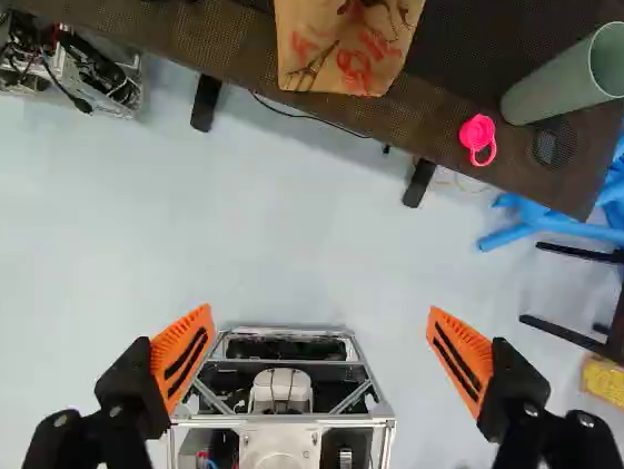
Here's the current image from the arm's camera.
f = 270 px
If I'm looking through this camera, how far away is pixel (348, 340)?
a. 575 millimeters b. 3796 millimeters c. 2023 millimeters d. 1078 millimeters
Answer: d.
If I'm looking through this camera, how far away is pixel (46, 252)?
a. 576 millimeters b. 1075 millimeters
Answer: b.
If I'm looking through this camera, how far away is pixel (562, 401)?
a. 855 millimeters b. 1237 millimeters c. 591 millimeters
Answer: b.
If I'm looking through this camera, how far away is pixel (473, 162)?
a. 944 millimeters b. 467 millimeters c. 1907 millimeters
Answer: b.
If I'm looking through this camera, how far away is pixel (184, 94)?
a. 681 millimeters b. 1054 millimeters c. 1631 millimeters d. 2525 millimeters
Answer: b.
If I'm looking through this camera, how far away is pixel (254, 160)?
a. 2307 millimeters b. 10464 millimeters c. 1084 millimeters d. 4914 millimeters
Answer: c.
Pixel (47, 462) — depth?
a. 41 millimeters b. 81 millimeters
Answer: b.
